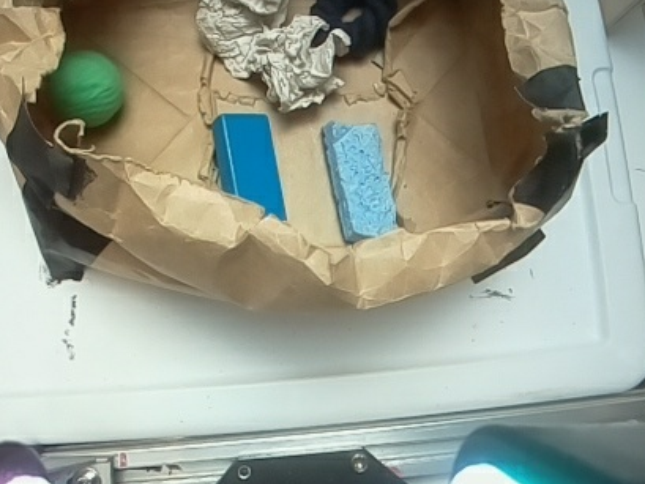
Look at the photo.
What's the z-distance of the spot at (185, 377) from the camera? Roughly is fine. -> about 0.28 meters
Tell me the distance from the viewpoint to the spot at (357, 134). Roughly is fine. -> about 0.30 meters
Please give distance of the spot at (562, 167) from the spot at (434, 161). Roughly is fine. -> about 0.10 meters
